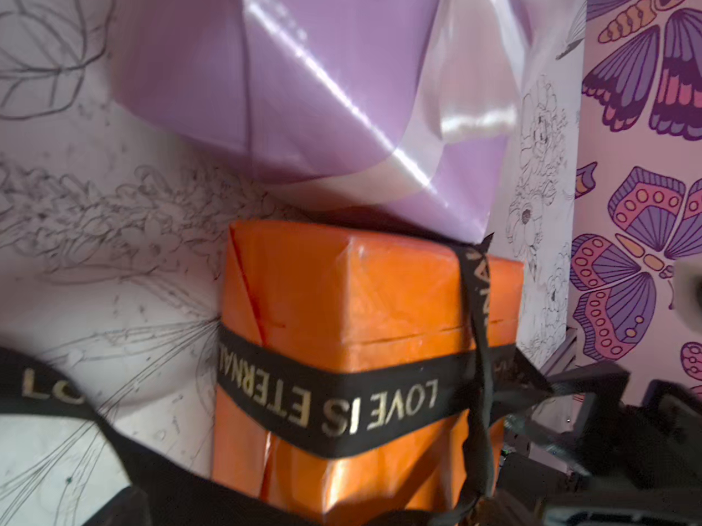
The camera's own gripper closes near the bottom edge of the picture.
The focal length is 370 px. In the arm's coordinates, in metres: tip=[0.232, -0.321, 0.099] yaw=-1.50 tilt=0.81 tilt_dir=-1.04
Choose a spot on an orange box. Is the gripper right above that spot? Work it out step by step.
Orange box: at (347, 300)
Where the gripper would land: (177, 406)
Gap right in the picture ≈ 0.019 m
Gap up in the picture ≈ 0.049 m
Picture right, in the arm's axes = (cos(yaw), sin(yaw)) = (cos(-1.50), sin(-1.50)) = (0.071, -0.997)
Picture up, in the arm's axes = (-sin(yaw), cos(yaw)) = (0.997, 0.071)
Move = gap right · picture right + gap up · picture up = 0.019 · (0.071, -0.997) + 0.049 · (0.997, 0.071) = (0.050, -0.015) m
Goal = tip + move = (0.232, -0.321) + (0.050, -0.015) = (0.282, -0.336) m
Length of the move = √(0.050² + (-0.015)²) = 0.052 m
Lined up (within 0.02 m)? 0.052 ≥ 0.02, so no
